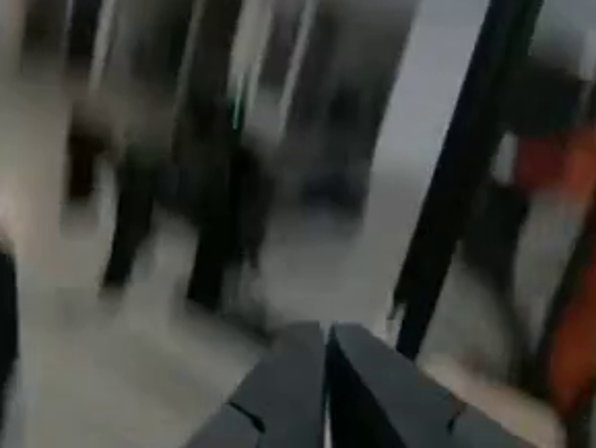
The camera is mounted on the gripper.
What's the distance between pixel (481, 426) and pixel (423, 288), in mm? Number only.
588

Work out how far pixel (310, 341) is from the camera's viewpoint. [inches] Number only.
3.8

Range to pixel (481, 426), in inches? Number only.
2.8

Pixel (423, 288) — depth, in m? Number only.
0.649

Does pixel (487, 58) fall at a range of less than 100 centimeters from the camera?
Yes.

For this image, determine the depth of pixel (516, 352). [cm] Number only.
288.7

